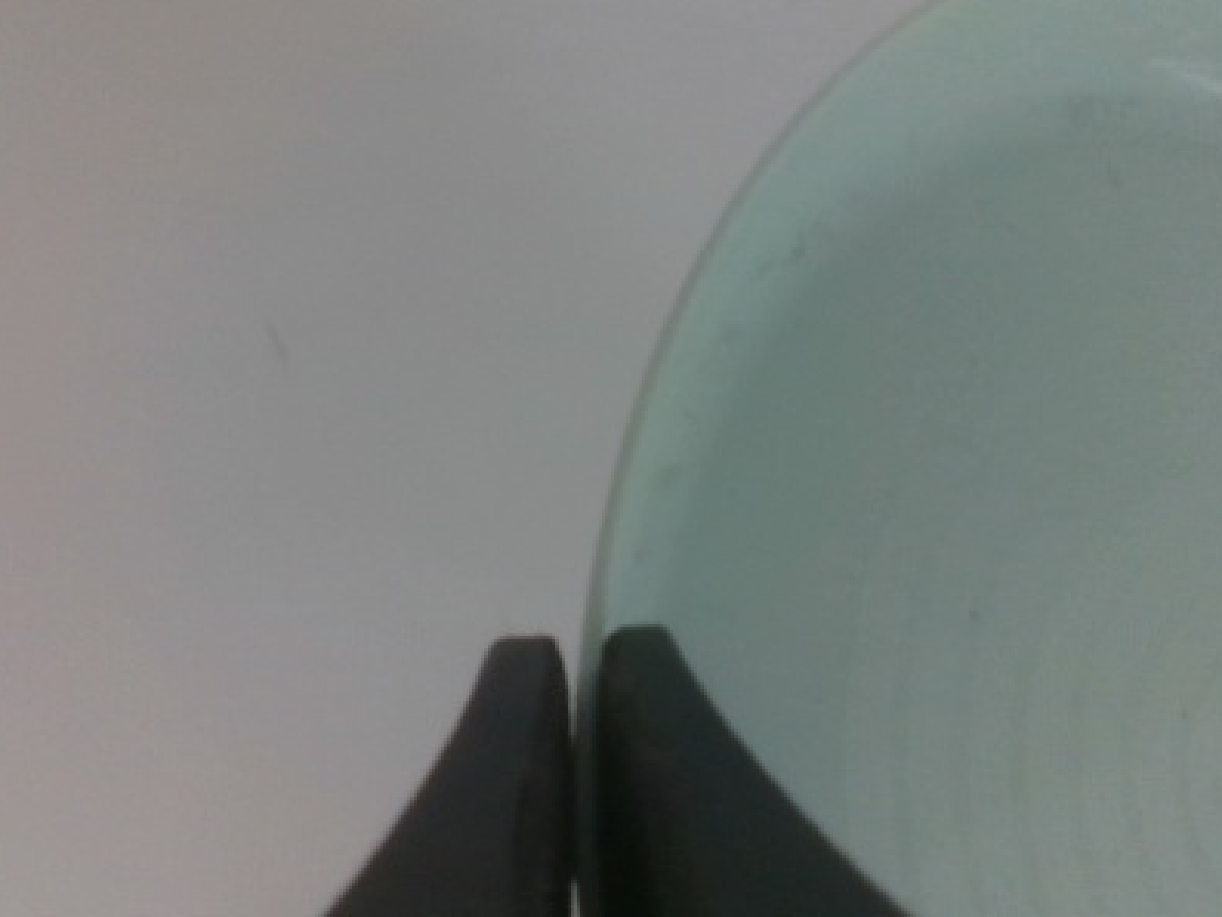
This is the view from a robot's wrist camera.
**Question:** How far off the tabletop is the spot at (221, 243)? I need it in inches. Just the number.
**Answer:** 0.0

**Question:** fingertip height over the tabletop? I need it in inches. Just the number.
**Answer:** 6.5

